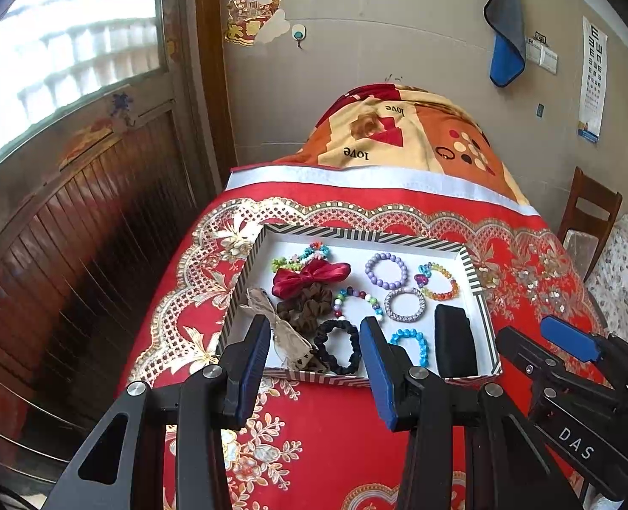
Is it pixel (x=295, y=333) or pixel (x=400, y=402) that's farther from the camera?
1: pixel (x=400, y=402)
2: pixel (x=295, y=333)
2
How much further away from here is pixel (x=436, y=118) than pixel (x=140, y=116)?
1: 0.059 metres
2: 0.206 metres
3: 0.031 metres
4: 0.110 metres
2
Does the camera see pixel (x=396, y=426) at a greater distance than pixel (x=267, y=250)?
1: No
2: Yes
1
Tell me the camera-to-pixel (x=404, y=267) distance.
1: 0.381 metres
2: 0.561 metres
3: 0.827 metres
1
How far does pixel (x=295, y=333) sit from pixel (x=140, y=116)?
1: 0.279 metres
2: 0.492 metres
2
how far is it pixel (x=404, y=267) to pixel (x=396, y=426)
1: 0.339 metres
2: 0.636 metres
1
